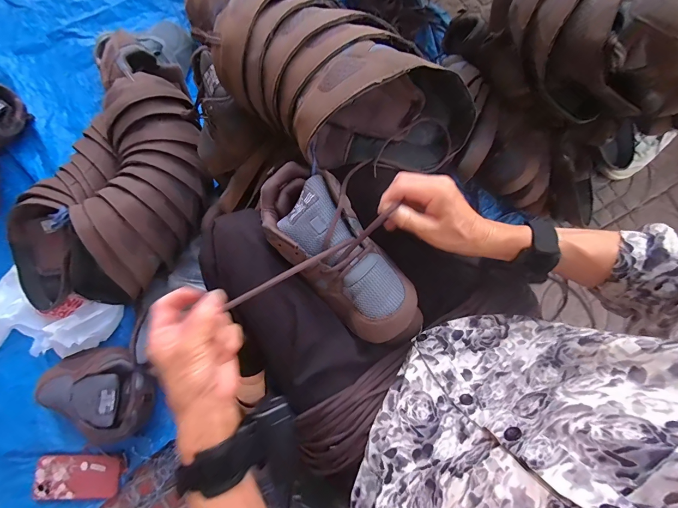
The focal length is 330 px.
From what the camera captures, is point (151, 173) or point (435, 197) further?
point (151, 173)

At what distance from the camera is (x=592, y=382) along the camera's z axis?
23.7 cm

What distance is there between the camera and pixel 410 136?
42.7 centimetres

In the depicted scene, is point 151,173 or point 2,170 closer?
point 151,173

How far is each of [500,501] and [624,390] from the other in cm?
11.1

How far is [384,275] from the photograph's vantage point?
0.35 meters

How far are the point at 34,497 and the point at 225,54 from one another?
933mm

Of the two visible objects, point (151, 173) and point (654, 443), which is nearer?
point (654, 443)

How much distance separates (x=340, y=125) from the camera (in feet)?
1.34

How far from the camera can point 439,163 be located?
0.45m

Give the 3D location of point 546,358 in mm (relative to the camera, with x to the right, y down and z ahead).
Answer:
(184, 92, 288)

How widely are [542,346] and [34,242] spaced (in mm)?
884

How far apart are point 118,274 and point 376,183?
0.51 metres

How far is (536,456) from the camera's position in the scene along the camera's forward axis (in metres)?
0.21

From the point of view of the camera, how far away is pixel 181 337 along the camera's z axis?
28.5cm

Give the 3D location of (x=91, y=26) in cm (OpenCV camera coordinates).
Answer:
(-67.8, -62.1, 89.3)

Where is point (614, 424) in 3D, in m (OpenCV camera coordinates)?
(0.167, 0.103, 0.197)

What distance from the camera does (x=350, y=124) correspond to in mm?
405

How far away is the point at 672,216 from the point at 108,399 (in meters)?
1.28

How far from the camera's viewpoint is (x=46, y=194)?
0.62 meters

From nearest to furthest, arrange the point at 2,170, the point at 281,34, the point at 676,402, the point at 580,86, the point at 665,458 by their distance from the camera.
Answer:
the point at 665,458
the point at 676,402
the point at 281,34
the point at 580,86
the point at 2,170

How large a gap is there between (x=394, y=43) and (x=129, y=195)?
50.6 centimetres

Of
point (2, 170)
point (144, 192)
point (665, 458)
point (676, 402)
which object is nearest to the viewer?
point (665, 458)
